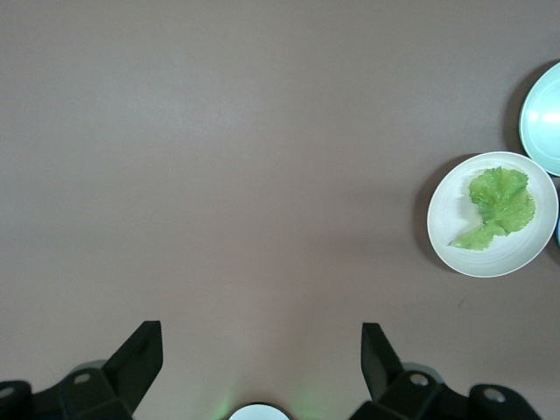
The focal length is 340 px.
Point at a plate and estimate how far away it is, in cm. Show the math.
Location: (451, 210)
Edge pixels: (492, 152), (492, 276)
Apparent size = 276 − 152 = 124 px
Real size ≈ 22.4 cm
Depth = focal length × real size / apparent size = 340 × 22.4 / 124 = 61.4 cm
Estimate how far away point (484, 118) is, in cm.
58.9
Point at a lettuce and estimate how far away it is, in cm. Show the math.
Location: (502, 199)
Edge pixels: (485, 247), (511, 169)
Apparent size = √((511 − 485)² + (247 − 169)²) = 82 px
Real size ≈ 14.6 cm
Depth = focal length × real size / apparent size = 340 × 14.6 / 82 = 60.5 cm
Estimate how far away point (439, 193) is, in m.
0.600
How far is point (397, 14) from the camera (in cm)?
56.0
